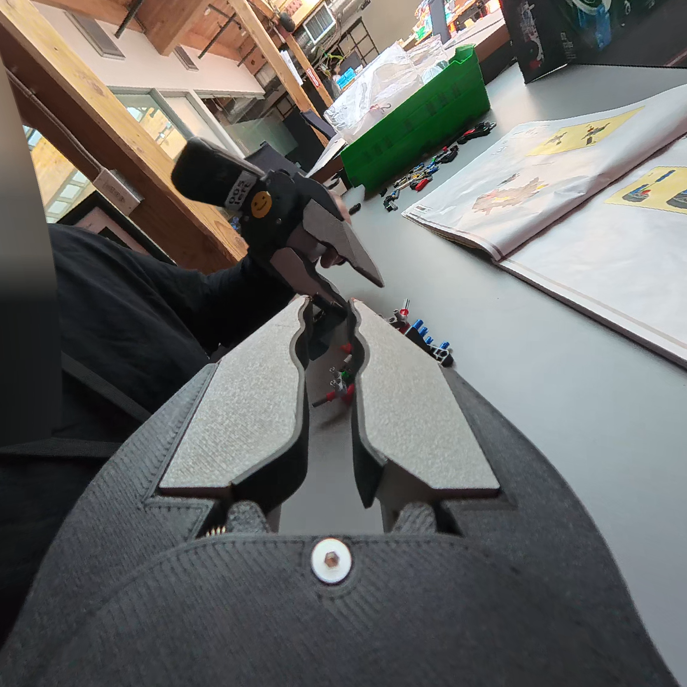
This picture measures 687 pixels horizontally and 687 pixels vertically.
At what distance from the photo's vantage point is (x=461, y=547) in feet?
0.175

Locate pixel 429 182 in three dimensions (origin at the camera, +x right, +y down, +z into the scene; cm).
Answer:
(13.8, -26.2, 53.4)

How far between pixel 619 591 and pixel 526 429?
13.4 cm

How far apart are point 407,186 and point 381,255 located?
0.726ft

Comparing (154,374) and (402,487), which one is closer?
(402,487)

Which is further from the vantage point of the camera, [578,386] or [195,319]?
[195,319]

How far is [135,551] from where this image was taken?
5.4 centimetres

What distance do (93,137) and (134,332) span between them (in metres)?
0.906

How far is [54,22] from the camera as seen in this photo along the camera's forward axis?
2.857 m

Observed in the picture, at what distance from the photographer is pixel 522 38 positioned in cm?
52.9

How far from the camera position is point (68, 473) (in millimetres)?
245

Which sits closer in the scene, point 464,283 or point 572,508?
point 572,508

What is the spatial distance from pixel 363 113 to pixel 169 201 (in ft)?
2.110

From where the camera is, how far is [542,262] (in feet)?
0.811

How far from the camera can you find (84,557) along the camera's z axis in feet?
0.174

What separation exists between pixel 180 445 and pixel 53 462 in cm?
25.8

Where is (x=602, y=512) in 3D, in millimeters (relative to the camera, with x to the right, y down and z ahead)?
(102, 66, 138)

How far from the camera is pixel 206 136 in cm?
439.8

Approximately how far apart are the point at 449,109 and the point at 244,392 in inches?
28.18

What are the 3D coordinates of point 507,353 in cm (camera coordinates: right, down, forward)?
(10.4, 0.6, 21.6)

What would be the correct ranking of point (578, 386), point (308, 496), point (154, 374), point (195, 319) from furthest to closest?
point (195, 319) → point (154, 374) → point (308, 496) → point (578, 386)

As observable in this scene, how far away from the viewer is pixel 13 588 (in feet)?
0.636

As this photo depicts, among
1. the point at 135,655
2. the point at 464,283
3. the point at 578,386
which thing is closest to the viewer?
the point at 135,655
